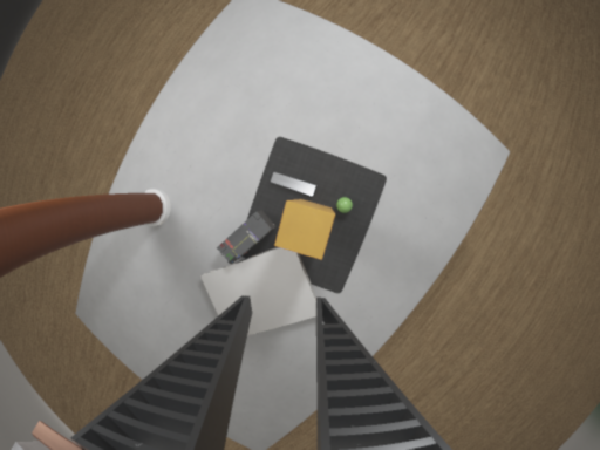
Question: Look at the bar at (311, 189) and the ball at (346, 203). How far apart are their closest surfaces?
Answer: ~5.3 centimetres.

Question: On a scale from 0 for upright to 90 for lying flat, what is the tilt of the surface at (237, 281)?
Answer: ~90°.

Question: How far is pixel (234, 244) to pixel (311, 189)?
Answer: ~19.2 centimetres.

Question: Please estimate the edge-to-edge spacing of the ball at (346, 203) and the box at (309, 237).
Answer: ~1.2 centimetres.

